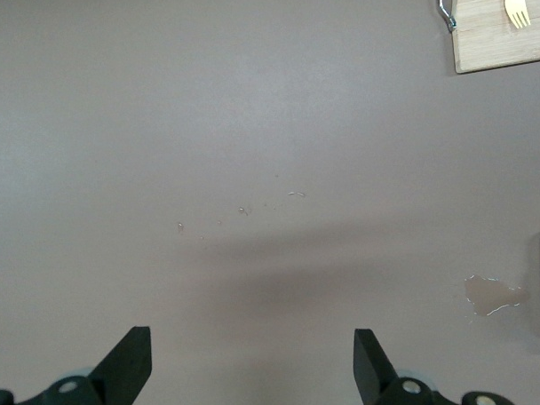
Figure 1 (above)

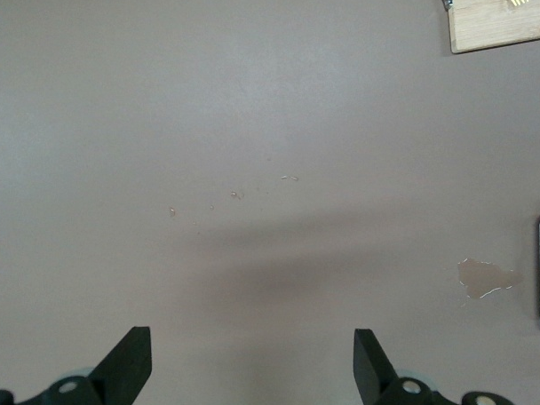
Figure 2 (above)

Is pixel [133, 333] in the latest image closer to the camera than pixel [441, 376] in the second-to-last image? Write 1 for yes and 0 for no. 1
